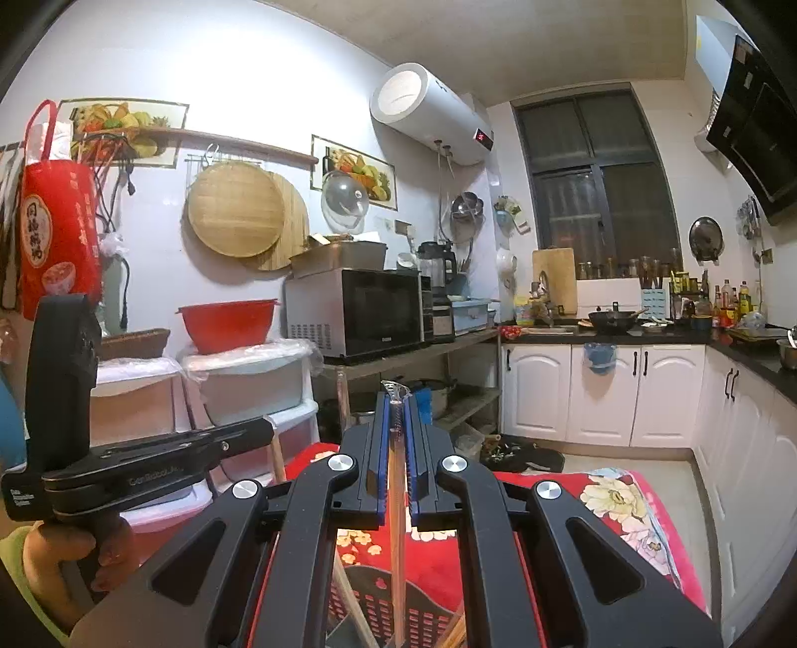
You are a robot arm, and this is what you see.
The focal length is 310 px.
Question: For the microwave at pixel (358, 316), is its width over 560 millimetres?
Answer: no

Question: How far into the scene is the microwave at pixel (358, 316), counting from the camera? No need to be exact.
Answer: 92 centimetres

